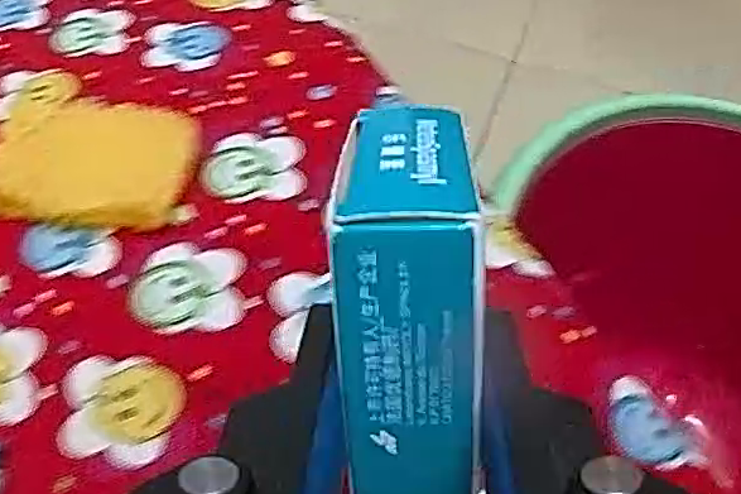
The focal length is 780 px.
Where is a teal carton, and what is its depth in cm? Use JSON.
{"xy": [405, 228], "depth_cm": 8.8}
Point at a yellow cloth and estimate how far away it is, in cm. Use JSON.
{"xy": [68, 164], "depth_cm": 26.2}
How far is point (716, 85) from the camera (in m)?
1.287
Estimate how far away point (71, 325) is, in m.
0.227
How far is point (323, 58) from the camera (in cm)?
34.0
